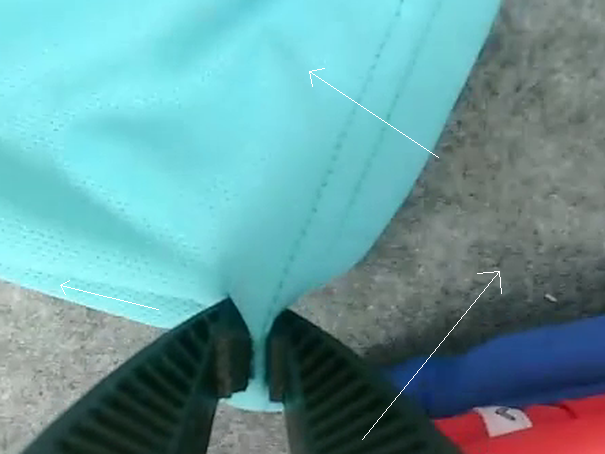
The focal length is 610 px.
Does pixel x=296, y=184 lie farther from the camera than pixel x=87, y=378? No
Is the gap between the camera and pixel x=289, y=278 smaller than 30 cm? Yes
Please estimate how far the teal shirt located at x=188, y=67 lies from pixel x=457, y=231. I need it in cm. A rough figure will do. Approx. 8 cm
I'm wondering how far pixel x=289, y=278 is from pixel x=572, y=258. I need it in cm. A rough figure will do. Approx. 7 cm
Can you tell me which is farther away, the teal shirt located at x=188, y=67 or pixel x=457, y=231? Pixel x=457, y=231
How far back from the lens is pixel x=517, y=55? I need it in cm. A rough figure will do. Approx. 14 cm
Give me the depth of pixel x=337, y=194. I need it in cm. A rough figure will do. Approx. 14 cm
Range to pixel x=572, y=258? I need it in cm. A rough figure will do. Approx. 16 cm
